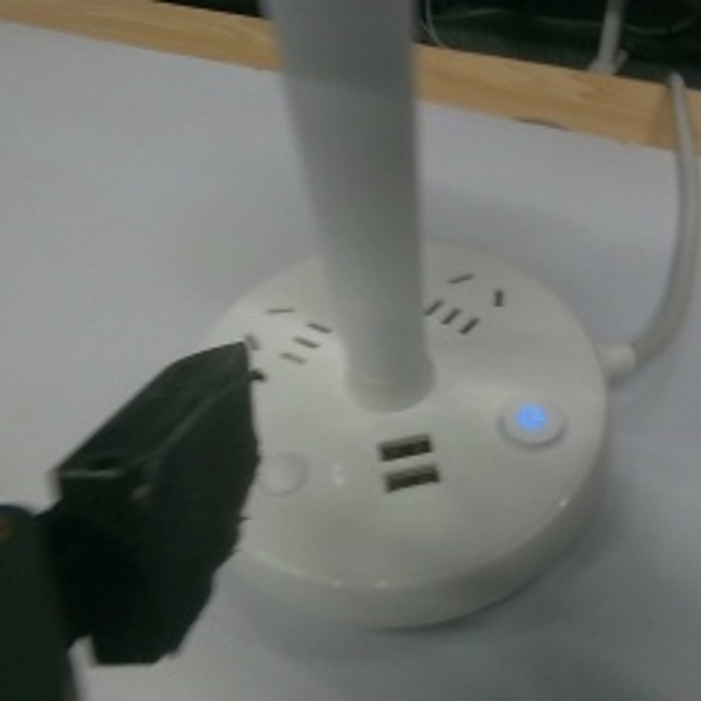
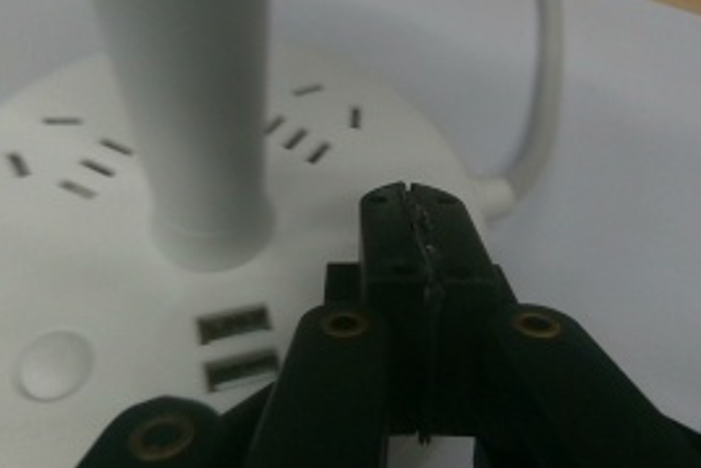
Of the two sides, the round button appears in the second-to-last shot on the right.
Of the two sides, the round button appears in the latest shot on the left.
